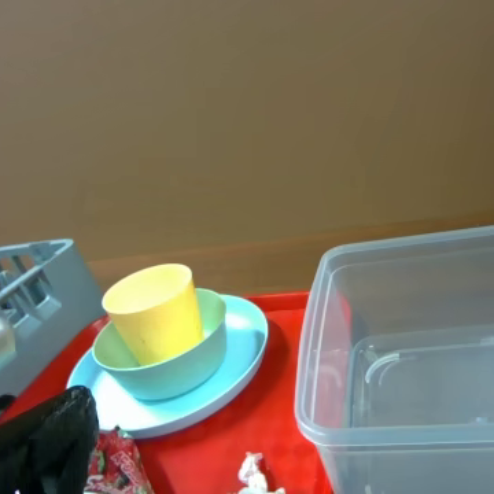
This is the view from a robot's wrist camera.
### How far apart sideways are the gripper tips and the red tray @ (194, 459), and in what direction?
(a) 8.4 cm right (b) 8.4 cm left
b

### How far vertically does the red tray sit from the gripper's forward line, in the gripper's own frame?
(a) 19.9 cm down (b) 19.9 cm up
a

### is the yellow cup left of the jaws
(a) Yes (b) No
a

### The small pale blue bowl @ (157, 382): still ahead of the fingertips after they advance 43 cm in the direction they face?
(a) No (b) Yes
a

